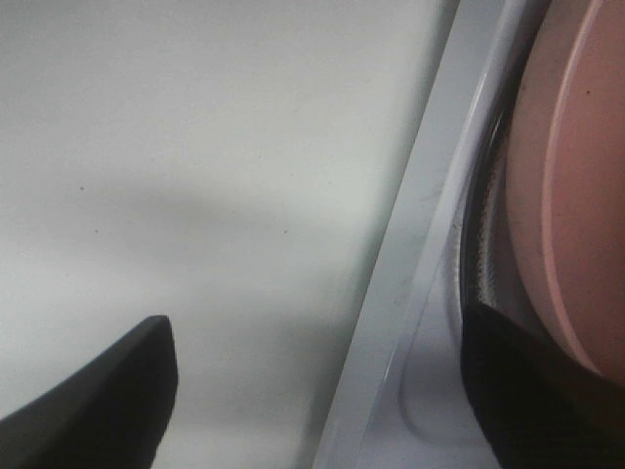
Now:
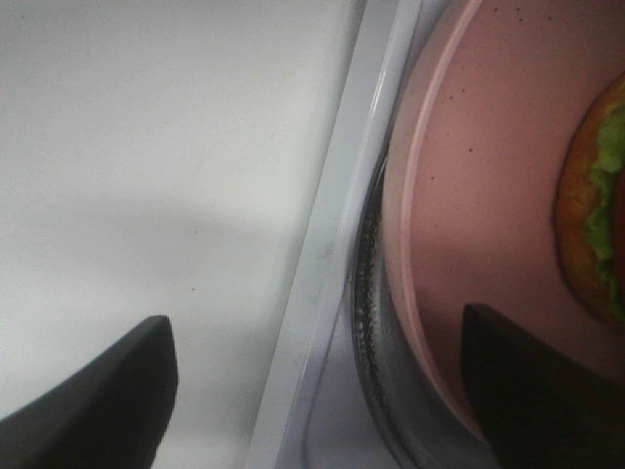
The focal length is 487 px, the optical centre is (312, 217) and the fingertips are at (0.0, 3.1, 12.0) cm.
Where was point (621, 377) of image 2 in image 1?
out of view
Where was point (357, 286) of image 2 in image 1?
[468, 226]
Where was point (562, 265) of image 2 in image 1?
out of view
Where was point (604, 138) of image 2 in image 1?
out of view
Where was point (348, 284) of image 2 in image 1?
[456, 225]
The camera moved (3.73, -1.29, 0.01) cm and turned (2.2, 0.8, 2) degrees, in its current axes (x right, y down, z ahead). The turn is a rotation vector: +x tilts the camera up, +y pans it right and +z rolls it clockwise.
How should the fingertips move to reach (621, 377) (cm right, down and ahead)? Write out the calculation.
Match in image 1: out of view, so can't triangulate
Estimated depth ≈ 20.2 cm
Right of the camera = (x - centre x) × depth / focal length = (621 - 312) × 20.2 / 487 = 12.8 cm
Down from the camera = (y - centre y) × depth / focal length = (377 - 217) × 20.2 / 487 = 6.6 cm
From the fingertips = (right, down, depth) - fingertips = (12.8, 6.6, 20.2) - (0.0, 3.1, 12.0) = (12.8, 3.5, 8.2) cm
Between the fingers? no
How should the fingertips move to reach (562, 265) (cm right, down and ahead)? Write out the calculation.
Match in image 1: out of view, so can't triangulate
Estimated depth ≈ 18.5 cm
Right of the camera = (x - centre x) × depth / focal length = (562 - 312) × 18.5 / 487 = 9.5 cm
Down from the camera = (y - centre y) × depth / focal length = (265 - 217) × 18.5 / 487 = 1.8 cm
From the fingertips = (right, down, depth) - fingertips = (9.5, 1.8, 18.5) - (0.0, 3.1, 12.0) = (9.5, -1.3, 6.5) cm
Between the fingers? no
